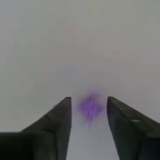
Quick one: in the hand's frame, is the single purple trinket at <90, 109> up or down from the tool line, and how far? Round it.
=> Just 0.02 m down.
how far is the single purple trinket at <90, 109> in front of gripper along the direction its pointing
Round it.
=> The single purple trinket at <90, 109>: 0.03 m.
